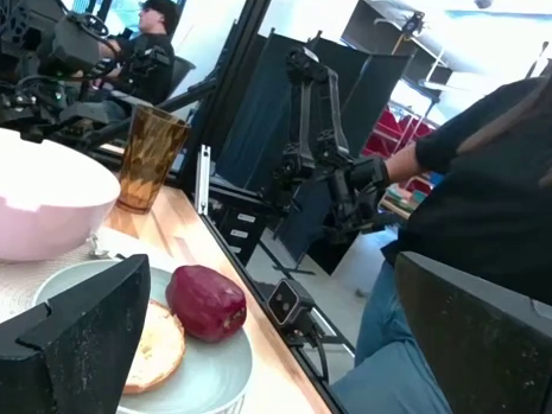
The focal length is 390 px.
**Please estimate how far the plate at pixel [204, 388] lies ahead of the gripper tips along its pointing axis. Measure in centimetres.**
15.2 centimeters

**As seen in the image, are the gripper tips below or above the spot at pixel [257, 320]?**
above

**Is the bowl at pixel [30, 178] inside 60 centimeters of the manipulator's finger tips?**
yes

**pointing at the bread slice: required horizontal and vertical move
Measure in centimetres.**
7.3 centimeters left / 15.9 centimeters down

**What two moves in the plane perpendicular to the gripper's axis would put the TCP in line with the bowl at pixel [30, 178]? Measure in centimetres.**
25.1 centimeters left / 6.6 centimeters down

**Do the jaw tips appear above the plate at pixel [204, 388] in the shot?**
yes

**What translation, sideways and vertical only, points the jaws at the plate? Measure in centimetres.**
3.9 centimeters left / 19.9 centimeters down

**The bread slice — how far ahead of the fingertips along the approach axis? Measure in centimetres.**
14.9 centimeters

